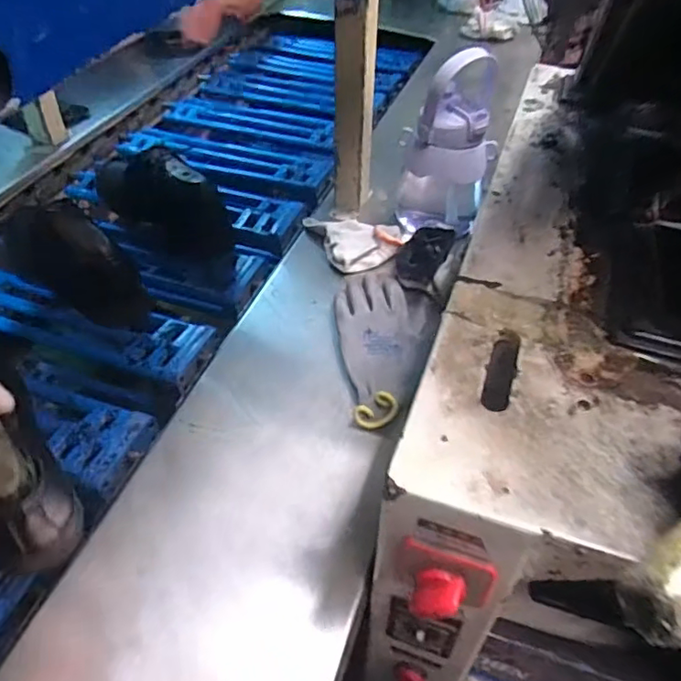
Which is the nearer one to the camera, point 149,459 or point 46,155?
point 149,459

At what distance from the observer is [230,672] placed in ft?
1.38

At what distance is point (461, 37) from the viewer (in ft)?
4.54

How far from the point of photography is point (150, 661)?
421mm

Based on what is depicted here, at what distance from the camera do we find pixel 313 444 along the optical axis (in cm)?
54.4

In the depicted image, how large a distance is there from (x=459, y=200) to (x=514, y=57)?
0.73 meters

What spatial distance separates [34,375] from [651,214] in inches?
33.60

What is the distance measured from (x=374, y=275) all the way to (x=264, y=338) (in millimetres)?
159

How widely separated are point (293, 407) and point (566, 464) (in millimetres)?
291

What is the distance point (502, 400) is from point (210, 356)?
0.37 m

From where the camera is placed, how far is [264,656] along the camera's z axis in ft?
1.41

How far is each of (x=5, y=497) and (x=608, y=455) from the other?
398 mm

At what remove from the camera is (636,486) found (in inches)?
13.63

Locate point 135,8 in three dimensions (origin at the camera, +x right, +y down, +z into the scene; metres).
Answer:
(-0.125, -0.202, 0.352)

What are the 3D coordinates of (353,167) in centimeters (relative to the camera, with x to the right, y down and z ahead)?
(1.8, -23.2, 77.2)

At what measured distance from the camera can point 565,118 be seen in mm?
708

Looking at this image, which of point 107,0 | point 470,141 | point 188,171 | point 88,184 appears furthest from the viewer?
point 88,184

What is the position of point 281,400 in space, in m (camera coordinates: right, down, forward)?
(-0.060, 0.061, 0.588)

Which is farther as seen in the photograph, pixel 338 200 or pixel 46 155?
pixel 46 155

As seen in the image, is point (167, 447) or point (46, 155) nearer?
point (167, 447)

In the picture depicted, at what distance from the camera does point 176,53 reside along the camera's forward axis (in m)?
1.32

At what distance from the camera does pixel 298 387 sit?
0.60 metres

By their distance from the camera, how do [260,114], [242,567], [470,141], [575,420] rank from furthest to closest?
[260,114] > [470,141] > [242,567] > [575,420]
